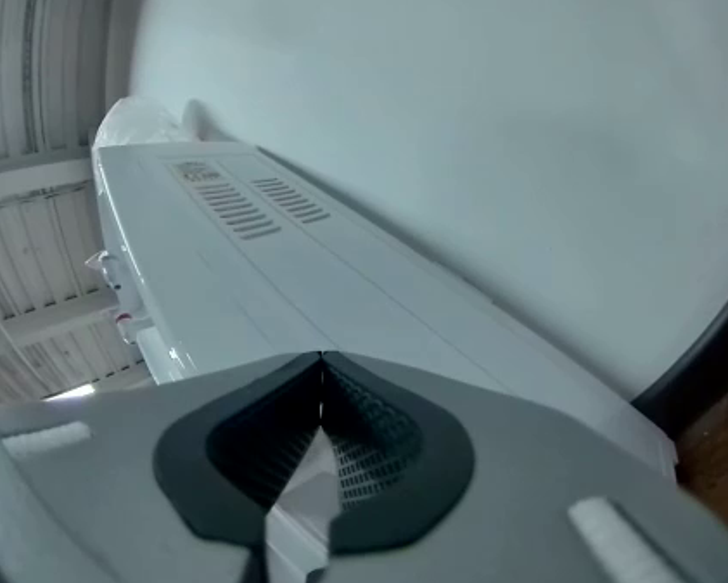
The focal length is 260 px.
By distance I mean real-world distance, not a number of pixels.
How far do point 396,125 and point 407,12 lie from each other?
0.15 m

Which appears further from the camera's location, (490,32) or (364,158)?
(364,158)

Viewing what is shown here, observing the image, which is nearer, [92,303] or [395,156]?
[395,156]

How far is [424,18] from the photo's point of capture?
208 mm

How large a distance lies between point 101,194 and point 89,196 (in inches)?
90.88

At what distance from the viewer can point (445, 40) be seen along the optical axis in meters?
0.21

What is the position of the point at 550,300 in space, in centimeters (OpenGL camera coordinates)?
(22.2, -1.9, -29.2)

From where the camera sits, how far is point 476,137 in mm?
256

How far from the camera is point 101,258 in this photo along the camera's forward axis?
21.8cm

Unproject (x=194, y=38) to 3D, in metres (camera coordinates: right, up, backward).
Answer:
(-0.451, 0.665, -0.408)

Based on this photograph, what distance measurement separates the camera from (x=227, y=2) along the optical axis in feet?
1.02

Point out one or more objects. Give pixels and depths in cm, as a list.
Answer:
- white wall (504, 49): 19.3 cm

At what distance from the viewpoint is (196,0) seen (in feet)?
1.12

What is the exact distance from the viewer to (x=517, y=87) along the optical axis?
208mm

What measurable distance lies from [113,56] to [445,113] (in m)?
1.94

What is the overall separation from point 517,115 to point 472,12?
13.0 centimetres

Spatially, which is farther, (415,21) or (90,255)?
(90,255)

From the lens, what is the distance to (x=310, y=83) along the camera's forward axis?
324 mm
